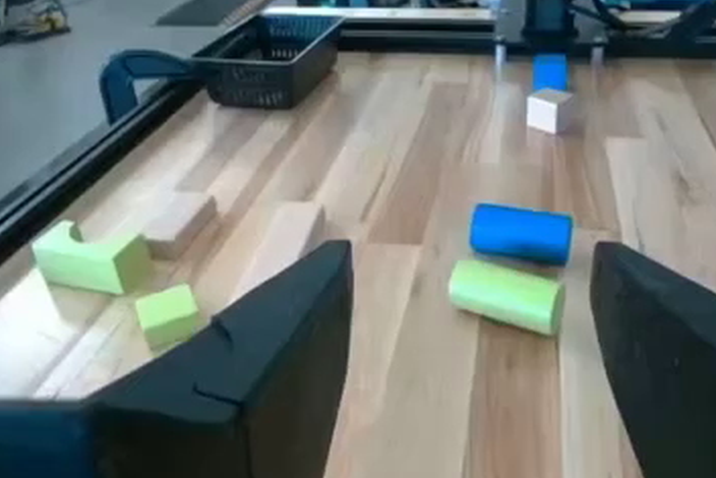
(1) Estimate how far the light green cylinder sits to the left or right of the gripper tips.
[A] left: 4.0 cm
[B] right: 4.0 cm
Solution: B
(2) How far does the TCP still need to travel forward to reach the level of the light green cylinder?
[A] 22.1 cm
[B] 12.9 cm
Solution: A
